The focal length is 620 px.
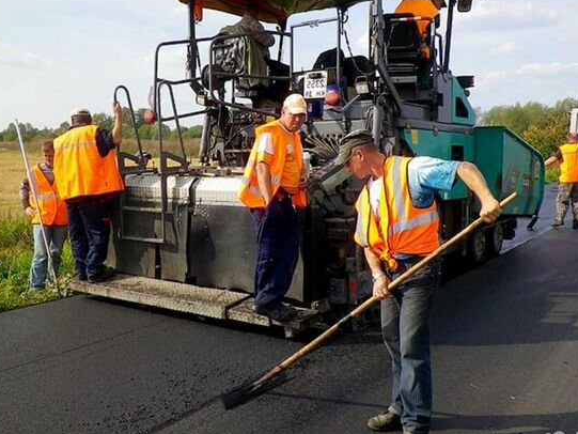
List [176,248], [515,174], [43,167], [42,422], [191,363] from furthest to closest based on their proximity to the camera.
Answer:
[515,174] > [43,167] > [176,248] > [191,363] > [42,422]

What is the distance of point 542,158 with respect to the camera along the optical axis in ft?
30.8

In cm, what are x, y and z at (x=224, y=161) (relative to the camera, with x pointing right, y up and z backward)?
(-69, 59, -663)

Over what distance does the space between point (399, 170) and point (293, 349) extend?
6.59 ft

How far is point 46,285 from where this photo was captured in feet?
21.2

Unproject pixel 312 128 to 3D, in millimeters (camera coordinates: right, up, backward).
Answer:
(225, 847, -5970)

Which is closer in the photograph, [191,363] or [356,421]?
[356,421]

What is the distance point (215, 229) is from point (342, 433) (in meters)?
2.45

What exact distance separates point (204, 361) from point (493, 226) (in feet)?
17.0

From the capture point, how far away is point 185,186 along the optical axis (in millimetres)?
5458

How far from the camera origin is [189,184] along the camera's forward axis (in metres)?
5.45

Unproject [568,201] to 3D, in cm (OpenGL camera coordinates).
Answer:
(514, 29, -1159)

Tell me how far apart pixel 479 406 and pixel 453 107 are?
4.24 meters

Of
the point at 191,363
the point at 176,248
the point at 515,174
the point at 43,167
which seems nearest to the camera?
the point at 191,363

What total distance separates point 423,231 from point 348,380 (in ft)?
4.55

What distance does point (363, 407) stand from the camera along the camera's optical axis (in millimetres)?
3629

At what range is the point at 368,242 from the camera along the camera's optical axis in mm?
3244

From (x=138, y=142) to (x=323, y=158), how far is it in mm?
1995

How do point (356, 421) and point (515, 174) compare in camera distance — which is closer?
point (356, 421)

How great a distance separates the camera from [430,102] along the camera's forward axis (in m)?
6.67

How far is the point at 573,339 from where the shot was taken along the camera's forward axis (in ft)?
16.1

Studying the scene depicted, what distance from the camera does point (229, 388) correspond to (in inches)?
153

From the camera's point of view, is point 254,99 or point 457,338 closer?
point 457,338
